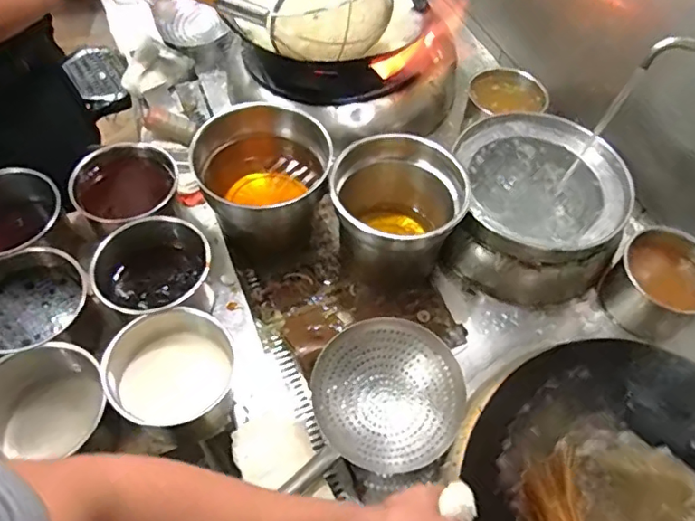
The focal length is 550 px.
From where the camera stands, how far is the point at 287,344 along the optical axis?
3.022 feet

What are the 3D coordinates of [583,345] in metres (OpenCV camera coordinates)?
(0.307, 0.110, 0.710)

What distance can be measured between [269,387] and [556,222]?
1.773 ft

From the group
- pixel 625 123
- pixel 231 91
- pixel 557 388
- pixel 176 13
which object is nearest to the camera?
pixel 557 388

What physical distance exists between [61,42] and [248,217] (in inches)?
74.15

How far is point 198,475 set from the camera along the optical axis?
1.427 feet

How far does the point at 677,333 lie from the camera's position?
2.941 feet

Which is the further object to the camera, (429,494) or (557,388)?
(557,388)

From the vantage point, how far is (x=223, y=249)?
98.8cm

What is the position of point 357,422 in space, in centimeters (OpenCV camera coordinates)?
(1.5, 25.1, 84.3)

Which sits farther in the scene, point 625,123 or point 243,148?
point 625,123

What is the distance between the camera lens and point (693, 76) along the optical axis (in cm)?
93.5

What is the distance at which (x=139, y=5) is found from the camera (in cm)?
133.8

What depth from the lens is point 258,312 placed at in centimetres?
95.3

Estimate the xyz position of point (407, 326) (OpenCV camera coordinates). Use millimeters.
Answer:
(97, 106, 882)

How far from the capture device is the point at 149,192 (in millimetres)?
983

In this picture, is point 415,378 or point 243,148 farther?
point 243,148

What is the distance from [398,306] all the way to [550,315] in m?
0.267

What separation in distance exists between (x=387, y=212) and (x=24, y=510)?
0.794 meters

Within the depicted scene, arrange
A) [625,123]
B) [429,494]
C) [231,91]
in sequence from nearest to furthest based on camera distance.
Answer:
[429,494]
[625,123]
[231,91]

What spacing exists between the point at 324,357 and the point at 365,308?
0.150 m

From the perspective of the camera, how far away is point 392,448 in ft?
2.675

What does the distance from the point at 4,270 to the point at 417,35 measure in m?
0.845
